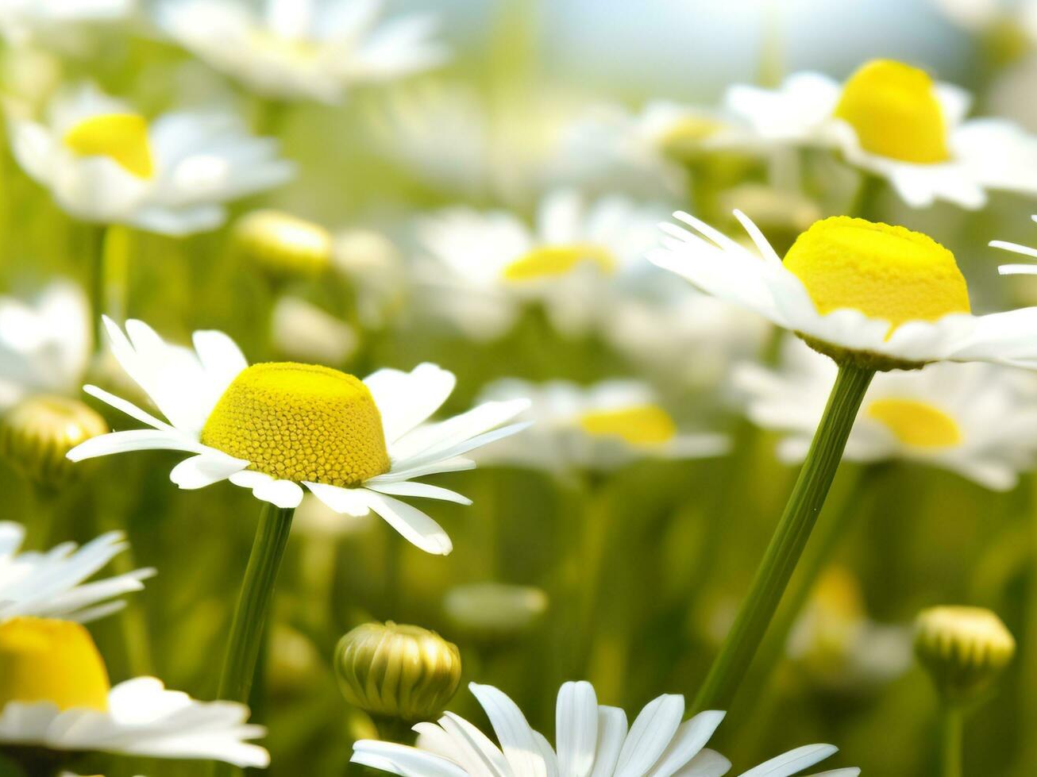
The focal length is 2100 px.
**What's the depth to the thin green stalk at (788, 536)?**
4.3 inches

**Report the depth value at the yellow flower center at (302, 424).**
4.2 inches

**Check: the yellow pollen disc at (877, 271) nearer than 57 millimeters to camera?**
no

